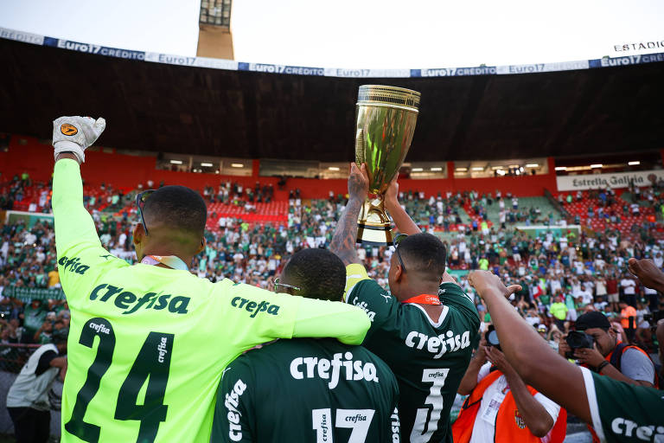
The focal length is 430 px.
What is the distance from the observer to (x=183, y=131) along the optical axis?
24.1 meters

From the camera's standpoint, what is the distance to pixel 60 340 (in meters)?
4.64

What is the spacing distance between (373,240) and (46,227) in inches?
804

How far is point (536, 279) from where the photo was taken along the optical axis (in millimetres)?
15273

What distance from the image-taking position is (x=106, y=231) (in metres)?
19.1

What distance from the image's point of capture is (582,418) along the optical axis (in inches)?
49.4

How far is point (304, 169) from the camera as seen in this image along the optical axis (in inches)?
1075

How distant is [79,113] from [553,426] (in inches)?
959

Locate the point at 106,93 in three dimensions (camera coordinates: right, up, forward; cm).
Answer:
(-1104, 630, 2109)

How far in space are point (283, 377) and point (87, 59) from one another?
22578 mm

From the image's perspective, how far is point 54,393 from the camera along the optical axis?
17.2 feet

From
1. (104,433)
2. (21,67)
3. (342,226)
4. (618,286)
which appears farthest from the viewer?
(21,67)

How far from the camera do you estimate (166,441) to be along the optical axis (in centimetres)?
126

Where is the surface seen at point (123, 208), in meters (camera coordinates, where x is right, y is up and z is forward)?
(-10.87, 0.70, 22.39)

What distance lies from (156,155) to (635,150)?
2798 cm

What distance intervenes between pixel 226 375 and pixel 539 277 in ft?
54.7

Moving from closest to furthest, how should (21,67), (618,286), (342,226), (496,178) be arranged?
(342,226) < (618,286) < (21,67) < (496,178)

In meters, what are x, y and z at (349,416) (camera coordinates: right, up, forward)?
(0.06, -0.63, 1.38)

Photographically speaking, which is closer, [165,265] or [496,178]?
[165,265]

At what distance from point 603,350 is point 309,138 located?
22274 mm

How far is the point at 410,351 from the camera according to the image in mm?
1863

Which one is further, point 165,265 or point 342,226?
point 342,226

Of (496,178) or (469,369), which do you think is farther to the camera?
(496,178)
